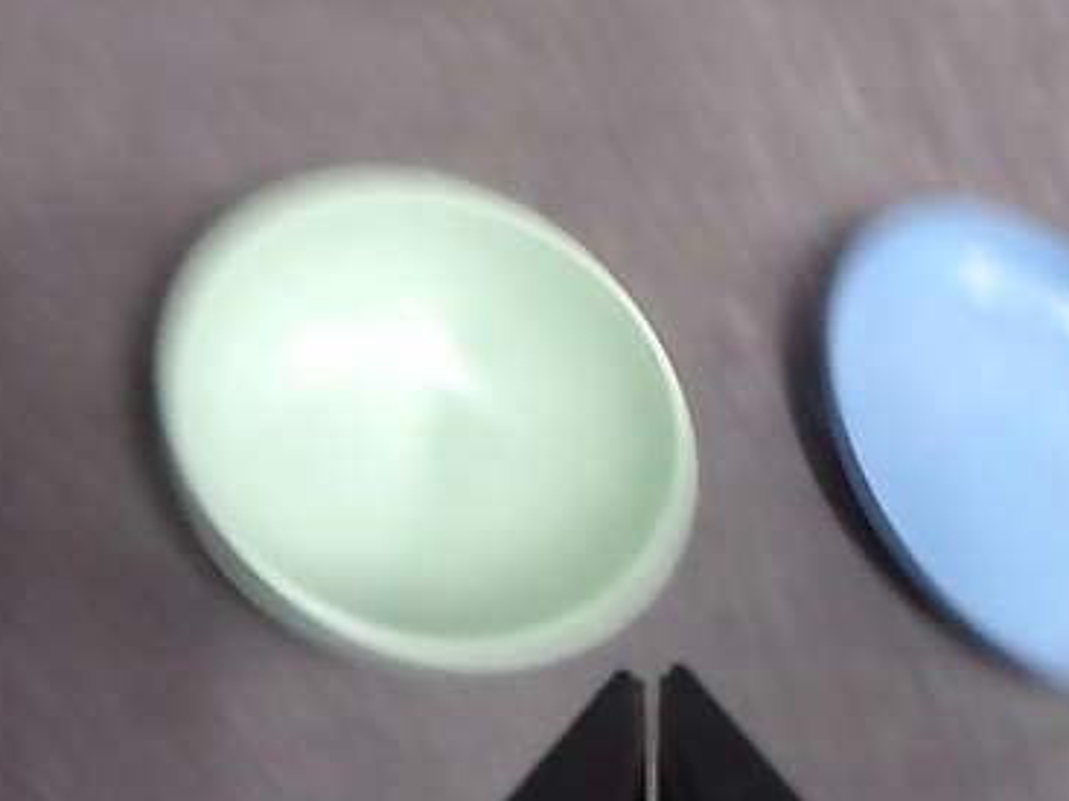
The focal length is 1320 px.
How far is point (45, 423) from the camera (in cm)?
33.3
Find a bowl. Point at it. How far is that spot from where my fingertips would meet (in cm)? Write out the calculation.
Where the fingertips would meet: pixel (664, 709), depth ≈ 12.3 cm
Bowl: pixel (429, 420), depth ≈ 37.4 cm
Ahead = object depth - fingertip depth = 37.4 - 12.3 = 25.1 cm
Right of the fingertips ≈ -6.5 cm
Down from the fingertips ≈ -2.1 cm
Straight-line distance = √(ahead² + right² + down²) = √(25.1² + (-6.5)² + (-2.1)²) = 26.0 cm
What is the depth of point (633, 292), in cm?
45.0
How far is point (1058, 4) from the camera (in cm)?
69.1
